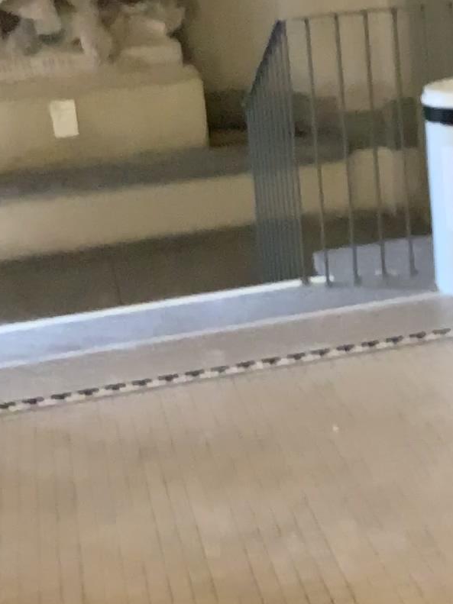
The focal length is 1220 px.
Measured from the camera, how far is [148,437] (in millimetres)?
3420

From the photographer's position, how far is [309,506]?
116 inches

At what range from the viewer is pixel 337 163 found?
4.50 meters

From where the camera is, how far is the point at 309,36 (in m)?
4.33

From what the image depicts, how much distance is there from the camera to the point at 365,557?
2692 millimetres

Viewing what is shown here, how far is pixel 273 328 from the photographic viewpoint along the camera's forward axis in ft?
13.4

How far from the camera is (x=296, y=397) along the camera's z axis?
11.8 ft

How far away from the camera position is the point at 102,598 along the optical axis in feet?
8.79

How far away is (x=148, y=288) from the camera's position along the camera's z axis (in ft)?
16.2
